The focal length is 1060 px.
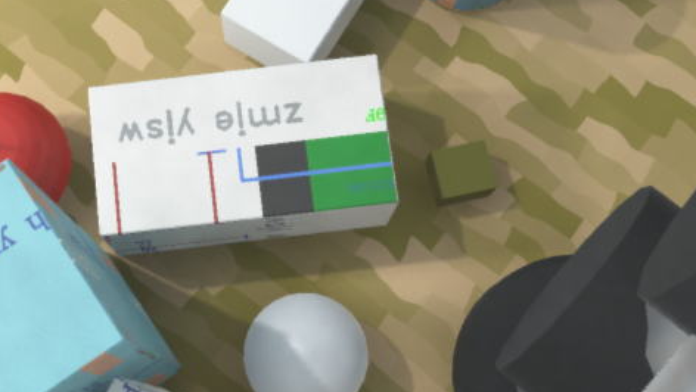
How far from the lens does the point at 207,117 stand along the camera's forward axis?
506 mm

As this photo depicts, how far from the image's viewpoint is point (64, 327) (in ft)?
1.109

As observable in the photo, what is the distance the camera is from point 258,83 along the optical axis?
51.1cm

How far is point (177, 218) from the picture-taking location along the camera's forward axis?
19.49 inches

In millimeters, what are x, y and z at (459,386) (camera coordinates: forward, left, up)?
(529, -54, -93)

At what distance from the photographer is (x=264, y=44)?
1.789 ft

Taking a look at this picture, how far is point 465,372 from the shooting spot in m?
0.520

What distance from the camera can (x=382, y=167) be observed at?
1.662 ft

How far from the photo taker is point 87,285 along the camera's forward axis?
34.1 centimetres

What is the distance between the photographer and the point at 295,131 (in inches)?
19.98
